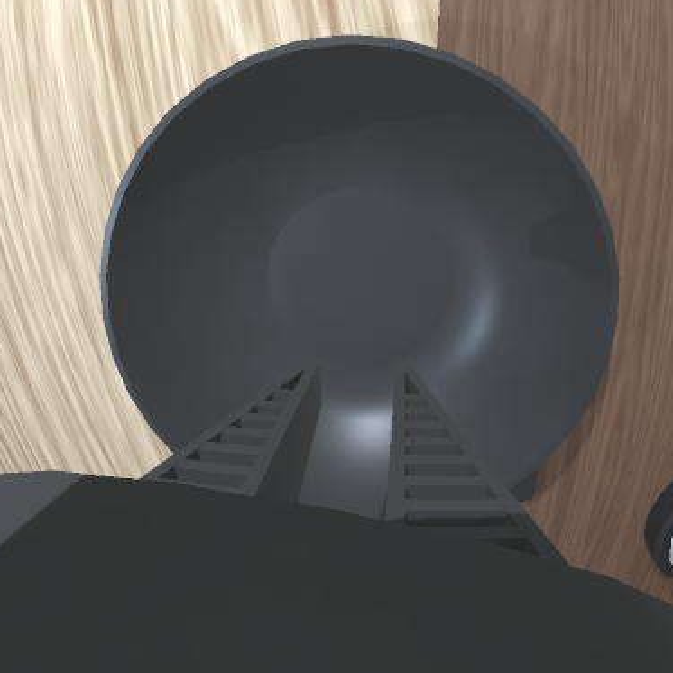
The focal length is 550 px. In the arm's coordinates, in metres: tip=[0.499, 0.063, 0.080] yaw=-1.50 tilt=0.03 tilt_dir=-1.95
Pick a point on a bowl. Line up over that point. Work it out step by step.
Bowl: at (361, 258)
Spot straight below the gripper: (373, 265)
Gap right in the picture ~ -0.005 m
Gap up in the picture ~ 0.002 m
Picture right, in the arm's axes = (cos(yaw), sin(yaw)) = (cos(-1.50), sin(-1.50)) = (0.071, -0.997)
Picture up, in the arm's axes = (-sin(yaw), cos(yaw)) = (0.997, 0.071)
Move = gap right * picture right + gap up * picture up = -0.005 * (0.071, -0.997) + 0.002 * (0.997, 0.071) = (0.002, 0.005) m
New position = tip + move = (0.499, 0.063) + (0.002, 0.005) = (0.501, 0.068) m
Distance to move = sqrt(0.002**2 + 0.005**2) = 0.005 m
Lined up to begin with (within 0.02 m)? 0.005 < 0.02, so yes
